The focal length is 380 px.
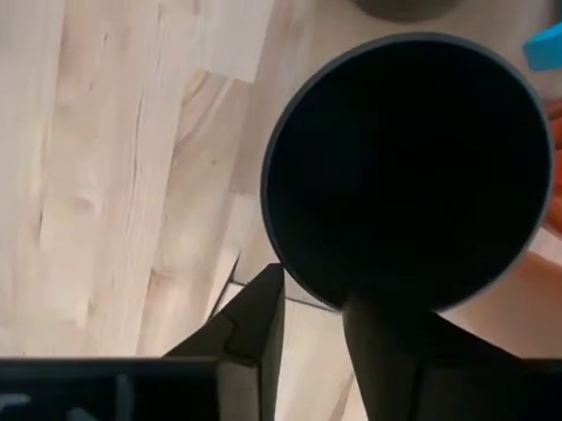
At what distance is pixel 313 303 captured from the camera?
0.988ft

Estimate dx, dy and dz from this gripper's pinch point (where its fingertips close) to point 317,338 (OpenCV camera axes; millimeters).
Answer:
(20, 86, 200)

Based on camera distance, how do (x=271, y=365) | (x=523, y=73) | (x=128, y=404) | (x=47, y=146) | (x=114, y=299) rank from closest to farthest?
(x=128, y=404) < (x=271, y=365) < (x=523, y=73) < (x=47, y=146) < (x=114, y=299)

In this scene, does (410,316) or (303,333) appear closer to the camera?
(410,316)

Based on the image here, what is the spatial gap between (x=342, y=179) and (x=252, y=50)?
12.2 cm

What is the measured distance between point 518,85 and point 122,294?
12.06 inches

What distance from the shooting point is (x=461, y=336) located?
0.213 ft

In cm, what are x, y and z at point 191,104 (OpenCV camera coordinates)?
(-6.4, -7.5, 26.9)

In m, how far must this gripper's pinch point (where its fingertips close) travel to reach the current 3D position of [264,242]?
0.18

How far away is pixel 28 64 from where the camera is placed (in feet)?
0.88

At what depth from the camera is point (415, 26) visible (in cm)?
24.7

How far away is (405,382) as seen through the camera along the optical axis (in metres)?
0.07

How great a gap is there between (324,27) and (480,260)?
197 millimetres

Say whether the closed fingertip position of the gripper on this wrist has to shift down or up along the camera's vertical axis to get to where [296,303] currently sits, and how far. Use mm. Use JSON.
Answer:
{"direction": "down", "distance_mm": 55}

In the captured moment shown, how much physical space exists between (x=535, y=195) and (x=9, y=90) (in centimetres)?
33.0

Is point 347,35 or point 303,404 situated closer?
point 347,35

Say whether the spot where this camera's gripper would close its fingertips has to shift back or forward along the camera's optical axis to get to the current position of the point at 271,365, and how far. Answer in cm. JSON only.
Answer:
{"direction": "back", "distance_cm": 3.7}

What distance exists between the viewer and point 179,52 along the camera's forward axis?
260 mm

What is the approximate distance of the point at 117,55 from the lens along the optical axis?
264 mm

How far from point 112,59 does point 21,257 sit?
0.590 feet

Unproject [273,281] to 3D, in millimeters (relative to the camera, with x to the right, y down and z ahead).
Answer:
(-2, 17, 91)

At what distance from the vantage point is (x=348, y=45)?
0.25 metres

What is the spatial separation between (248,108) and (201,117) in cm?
3.5

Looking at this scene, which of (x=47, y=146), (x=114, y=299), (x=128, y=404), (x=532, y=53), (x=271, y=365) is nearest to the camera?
(x=128, y=404)

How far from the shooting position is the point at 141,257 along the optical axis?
0.30 meters

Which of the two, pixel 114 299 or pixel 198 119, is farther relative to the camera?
pixel 114 299

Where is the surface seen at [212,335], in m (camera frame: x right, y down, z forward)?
(-0.012, 0.021, 0.064)
